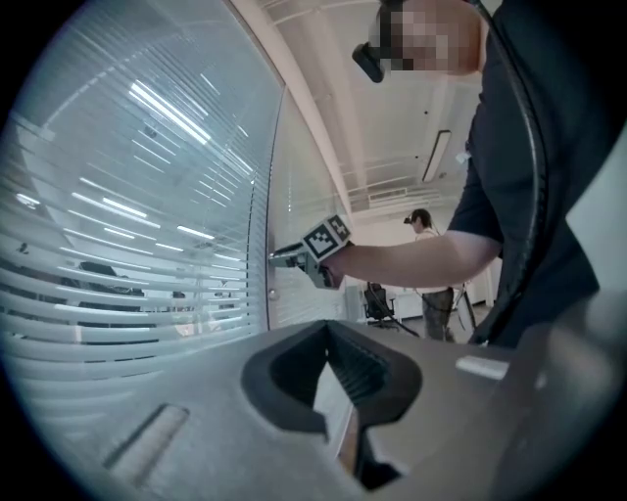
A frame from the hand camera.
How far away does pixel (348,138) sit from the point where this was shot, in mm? Somewhere near 2076 mm.
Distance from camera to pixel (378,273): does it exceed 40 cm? no
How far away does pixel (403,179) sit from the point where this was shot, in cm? Estimated at 292 cm.
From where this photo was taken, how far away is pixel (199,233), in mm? 230 mm.
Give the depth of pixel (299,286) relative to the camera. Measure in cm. I'd say 53 cm.
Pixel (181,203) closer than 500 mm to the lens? yes
